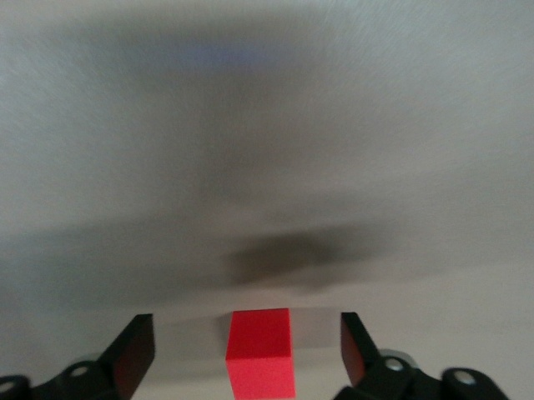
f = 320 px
From the end effector fingertips to the red cube at pixel (260, 352) it is 2.5 centimeters.
